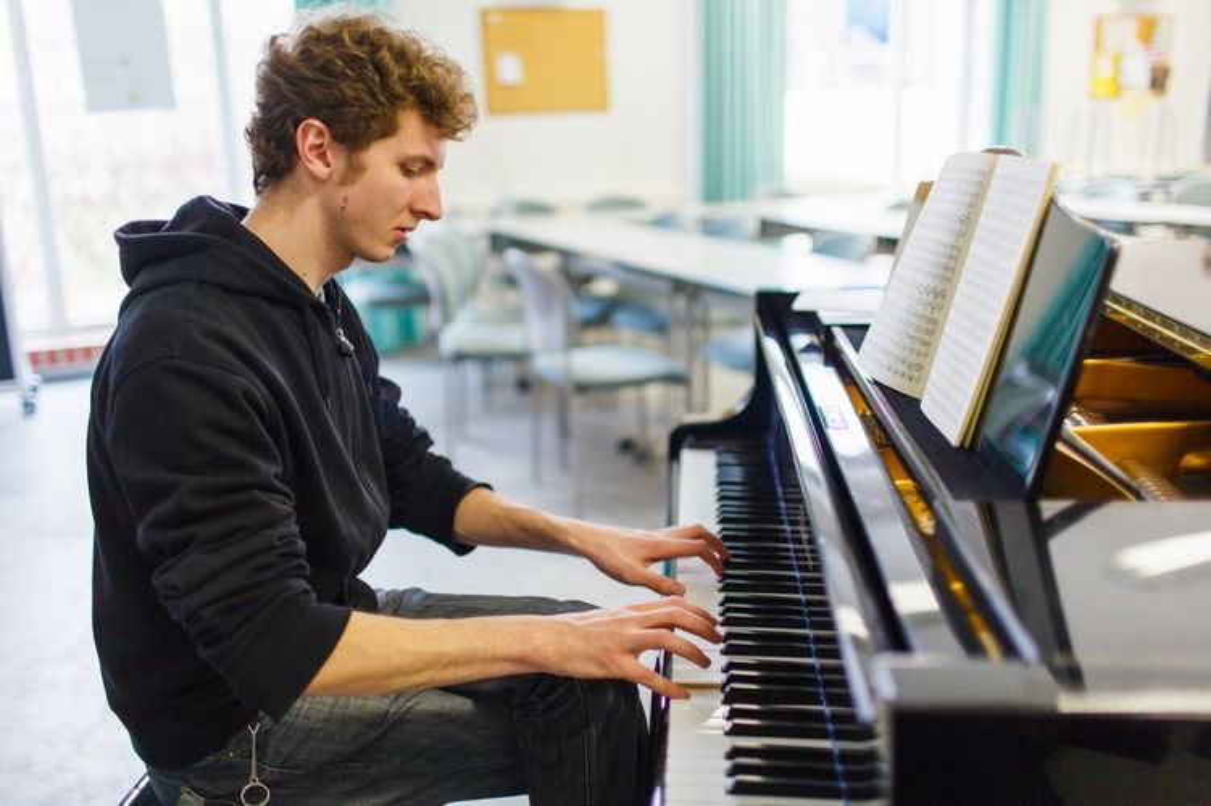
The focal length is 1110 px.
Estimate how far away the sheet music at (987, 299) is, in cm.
114.5
